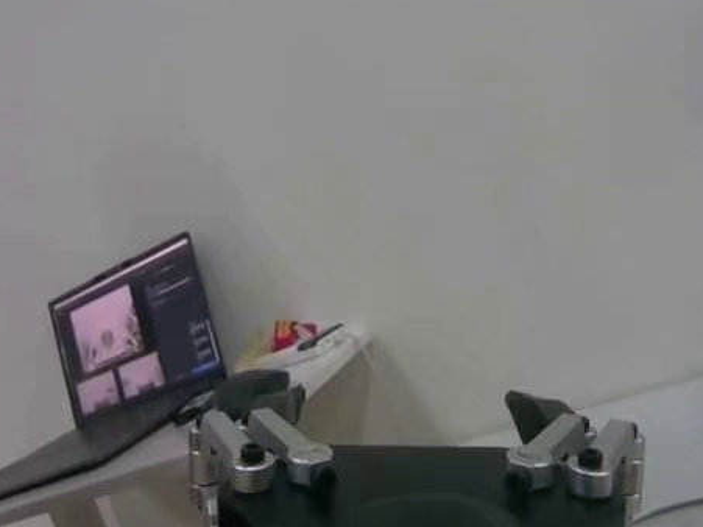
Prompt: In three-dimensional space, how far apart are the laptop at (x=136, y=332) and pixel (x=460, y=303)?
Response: 21.5 in.

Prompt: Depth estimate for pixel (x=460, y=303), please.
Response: 27.8 in.

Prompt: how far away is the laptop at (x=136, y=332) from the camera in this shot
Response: 34.9 in.

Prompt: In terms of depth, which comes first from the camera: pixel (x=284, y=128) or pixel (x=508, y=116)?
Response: Pixel (x=508, y=116).

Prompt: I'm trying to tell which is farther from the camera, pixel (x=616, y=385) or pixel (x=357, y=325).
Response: Pixel (x=357, y=325).

